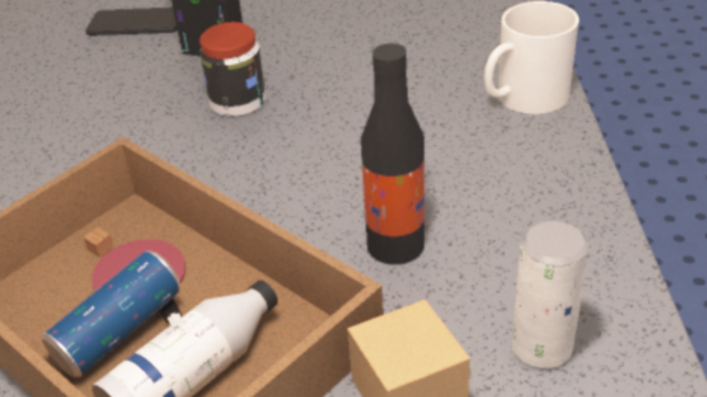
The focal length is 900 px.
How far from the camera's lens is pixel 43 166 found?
1.097 metres

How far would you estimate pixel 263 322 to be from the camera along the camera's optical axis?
871mm

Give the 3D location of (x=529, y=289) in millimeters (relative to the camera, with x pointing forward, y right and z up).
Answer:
(761, 145, -75)

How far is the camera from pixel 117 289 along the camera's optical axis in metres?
0.829

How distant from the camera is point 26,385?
0.812m

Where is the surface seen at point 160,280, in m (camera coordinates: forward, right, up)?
(0.846, -0.184, -0.078)

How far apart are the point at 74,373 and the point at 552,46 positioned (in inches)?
25.17

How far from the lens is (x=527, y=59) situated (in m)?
1.076

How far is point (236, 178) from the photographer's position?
1055 mm

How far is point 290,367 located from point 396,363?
0.285 feet

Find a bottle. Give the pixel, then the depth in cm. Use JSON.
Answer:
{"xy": [182, 360], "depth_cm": 76.7}

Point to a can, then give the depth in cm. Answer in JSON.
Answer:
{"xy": [549, 293], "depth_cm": 75.2}

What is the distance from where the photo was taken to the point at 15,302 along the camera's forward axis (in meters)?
0.909

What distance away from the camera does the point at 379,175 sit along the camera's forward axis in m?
0.858
